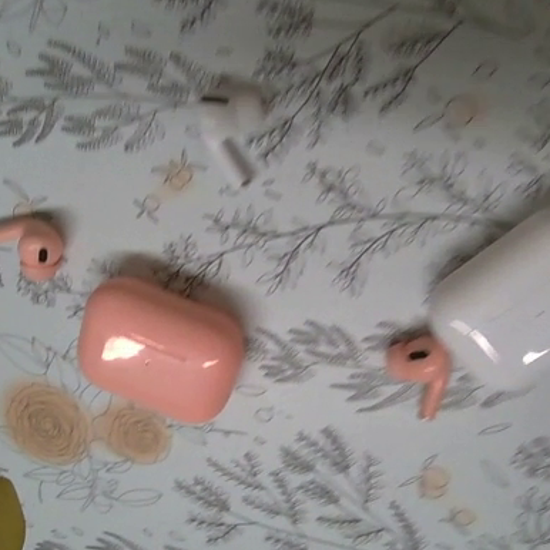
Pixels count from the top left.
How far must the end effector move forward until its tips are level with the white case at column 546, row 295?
78 mm
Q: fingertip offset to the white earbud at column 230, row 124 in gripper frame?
18 mm to the left, 44 mm up and 112 mm forward
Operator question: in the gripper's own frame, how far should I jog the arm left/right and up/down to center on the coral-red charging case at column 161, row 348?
43 mm to the left and 28 mm down
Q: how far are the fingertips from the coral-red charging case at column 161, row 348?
108 mm
